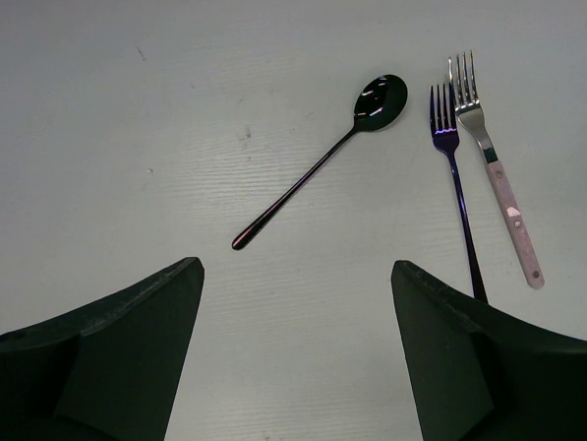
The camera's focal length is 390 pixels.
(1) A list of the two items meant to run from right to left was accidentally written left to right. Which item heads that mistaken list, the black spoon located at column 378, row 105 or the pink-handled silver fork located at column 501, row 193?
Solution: the black spoon
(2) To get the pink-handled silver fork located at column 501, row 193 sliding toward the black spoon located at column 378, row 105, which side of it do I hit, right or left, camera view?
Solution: right
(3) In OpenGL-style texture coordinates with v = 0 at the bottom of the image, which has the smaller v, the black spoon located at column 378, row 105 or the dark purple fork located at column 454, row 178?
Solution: the dark purple fork
